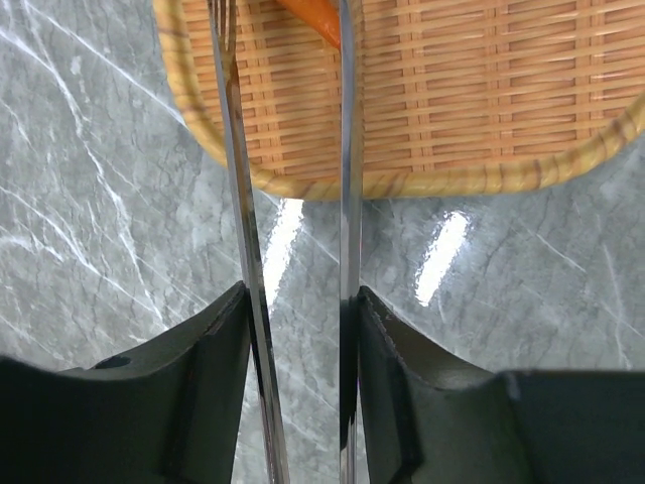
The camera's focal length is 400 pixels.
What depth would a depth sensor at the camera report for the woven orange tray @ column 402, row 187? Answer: ~16.4 cm.
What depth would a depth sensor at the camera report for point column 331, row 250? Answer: ~20.6 cm.
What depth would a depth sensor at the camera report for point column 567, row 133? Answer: ~15.4 cm.
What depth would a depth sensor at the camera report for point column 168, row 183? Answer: ~20.5 cm.
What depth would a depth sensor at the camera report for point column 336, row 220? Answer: ~19.9 cm.
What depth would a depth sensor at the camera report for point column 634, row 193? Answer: ~17.5 cm.
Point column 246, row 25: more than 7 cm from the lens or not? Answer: Yes.
